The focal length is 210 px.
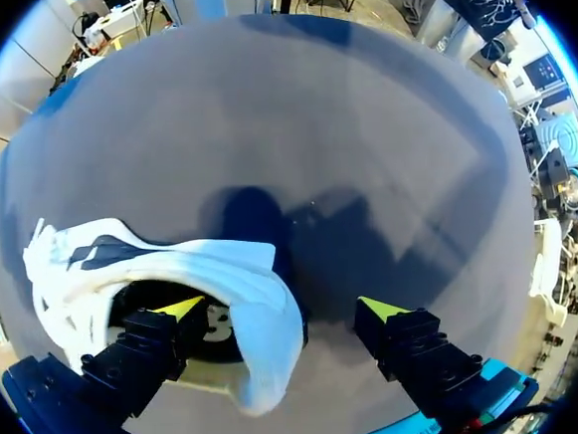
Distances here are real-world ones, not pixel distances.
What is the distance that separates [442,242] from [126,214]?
0.340 m

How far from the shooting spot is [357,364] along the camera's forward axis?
17.8 centimetres

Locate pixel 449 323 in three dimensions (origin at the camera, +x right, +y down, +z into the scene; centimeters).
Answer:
(21.8, 14.1, 19.5)

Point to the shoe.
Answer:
[215,261]

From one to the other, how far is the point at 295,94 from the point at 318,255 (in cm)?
15.8

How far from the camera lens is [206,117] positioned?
0.174m

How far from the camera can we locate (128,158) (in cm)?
16.2

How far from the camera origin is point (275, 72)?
0.606ft

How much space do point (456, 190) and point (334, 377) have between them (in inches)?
10.44

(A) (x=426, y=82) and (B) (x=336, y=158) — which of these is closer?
(B) (x=336, y=158)

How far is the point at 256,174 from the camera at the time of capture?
17.7cm

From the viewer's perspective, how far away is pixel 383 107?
0.648ft

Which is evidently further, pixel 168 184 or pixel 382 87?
pixel 382 87

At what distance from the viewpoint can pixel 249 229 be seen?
173 millimetres

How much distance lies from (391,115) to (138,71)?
0.315 m

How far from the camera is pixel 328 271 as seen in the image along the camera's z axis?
0.179m

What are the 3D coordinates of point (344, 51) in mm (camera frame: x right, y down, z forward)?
(72, -209, 198)
